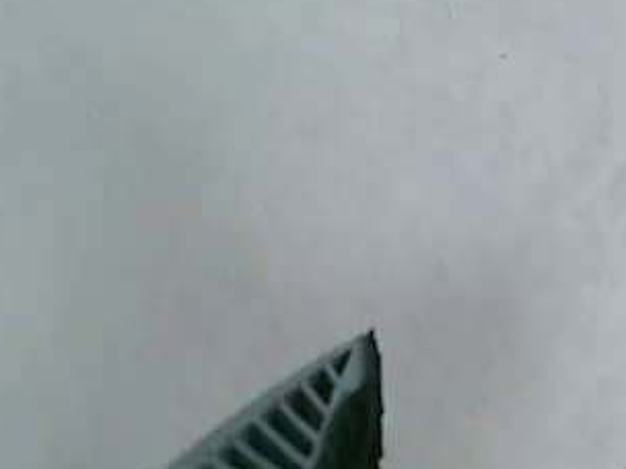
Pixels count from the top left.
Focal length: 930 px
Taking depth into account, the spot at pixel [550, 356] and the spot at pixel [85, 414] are 9.5 cm apart.
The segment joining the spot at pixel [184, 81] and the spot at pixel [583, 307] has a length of 11.1 cm.
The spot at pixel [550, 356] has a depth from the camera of 18.3 cm.
